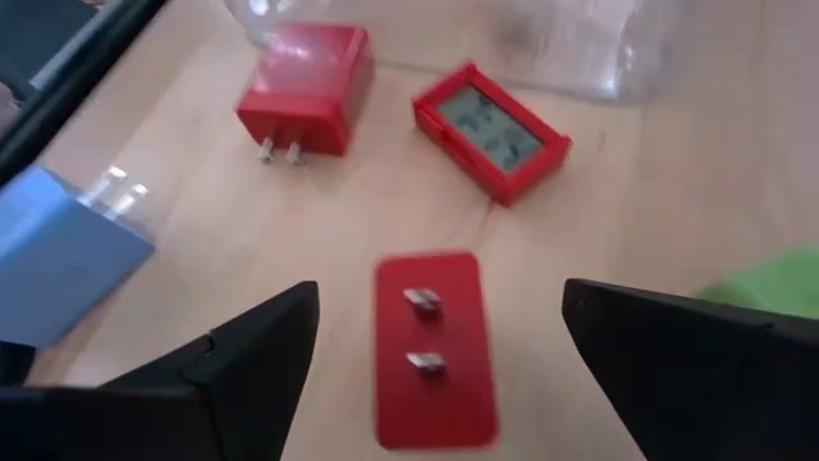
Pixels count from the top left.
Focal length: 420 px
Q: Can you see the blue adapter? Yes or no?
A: yes
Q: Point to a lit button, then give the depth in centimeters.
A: not found
